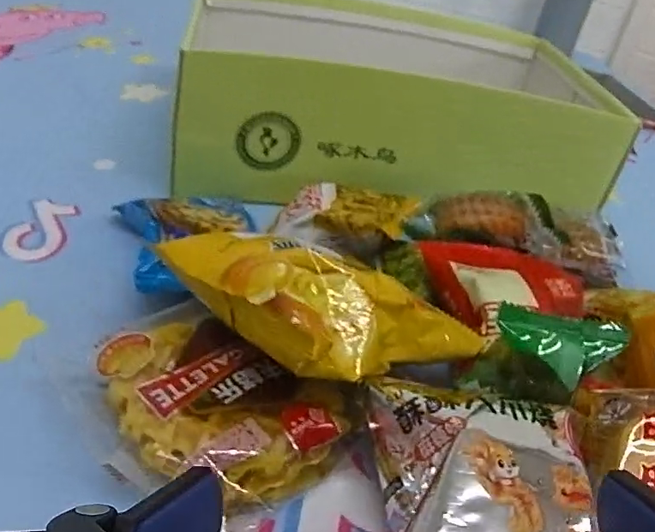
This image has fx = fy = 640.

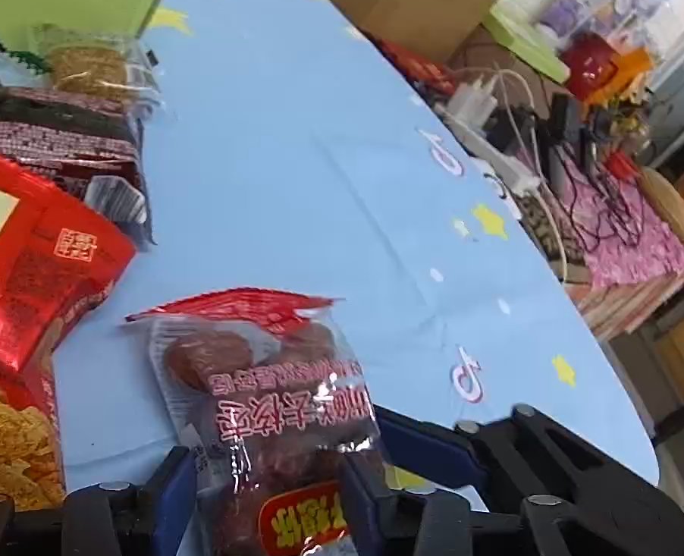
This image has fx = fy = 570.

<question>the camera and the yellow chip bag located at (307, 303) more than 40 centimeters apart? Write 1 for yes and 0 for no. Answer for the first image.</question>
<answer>0</answer>
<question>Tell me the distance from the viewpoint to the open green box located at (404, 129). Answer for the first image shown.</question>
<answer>35.6 centimeters</answer>
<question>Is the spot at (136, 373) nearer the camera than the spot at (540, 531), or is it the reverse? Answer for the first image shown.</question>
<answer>the spot at (540, 531)</answer>
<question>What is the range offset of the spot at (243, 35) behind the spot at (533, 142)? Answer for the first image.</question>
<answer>8.7 centimeters</answer>
